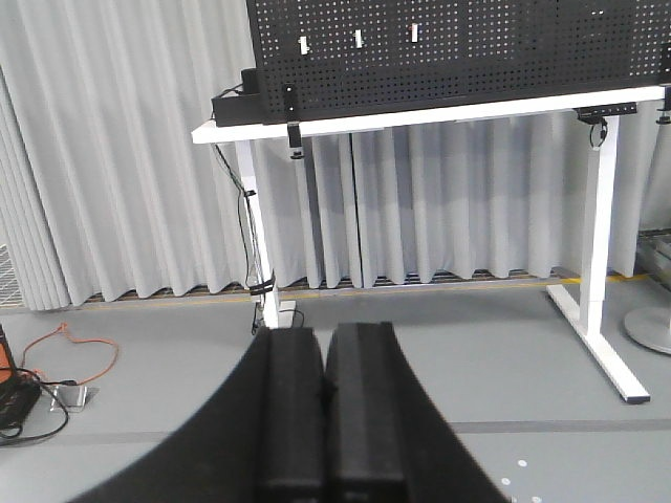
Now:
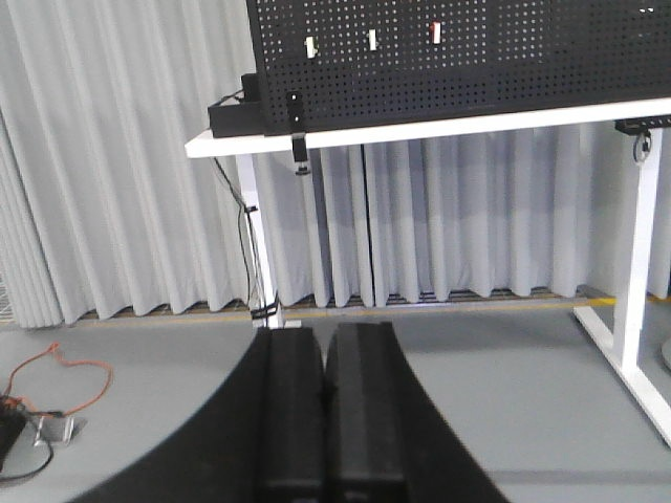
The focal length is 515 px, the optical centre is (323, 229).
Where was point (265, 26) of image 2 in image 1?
[263, 26]
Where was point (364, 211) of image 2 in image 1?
[353, 197]
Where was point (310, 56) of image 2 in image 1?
[304, 52]
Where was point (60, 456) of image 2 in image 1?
[75, 419]
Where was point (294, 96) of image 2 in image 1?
[289, 89]
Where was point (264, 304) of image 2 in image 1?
[262, 281]
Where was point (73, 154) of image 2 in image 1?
[80, 146]
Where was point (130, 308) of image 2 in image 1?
[133, 291]
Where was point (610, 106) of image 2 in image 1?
[568, 97]
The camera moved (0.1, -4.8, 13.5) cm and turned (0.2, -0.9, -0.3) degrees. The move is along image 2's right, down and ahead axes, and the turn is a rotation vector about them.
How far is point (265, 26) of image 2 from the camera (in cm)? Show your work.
Match in image 1: (263, 26)
Lens distortion: small
With the camera's turn undone = (263, 26) rotated by (-0.2, 0.9, 0.3) degrees = (272, 28)
Parallax in x = 272 - 265 = 7 px, too small to triangulate
Depth ~ 104.0 cm
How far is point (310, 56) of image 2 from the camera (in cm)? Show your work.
Match in image 1: (304, 52)
Lens distortion: small
With the camera's turn undone = (304, 52) rotated by (-0.2, 0.9, 0.3) degrees = (313, 54)
Parallax in x = 313 - 310 = 3 px, too small to triangulate
Depth ~ 104.8 cm
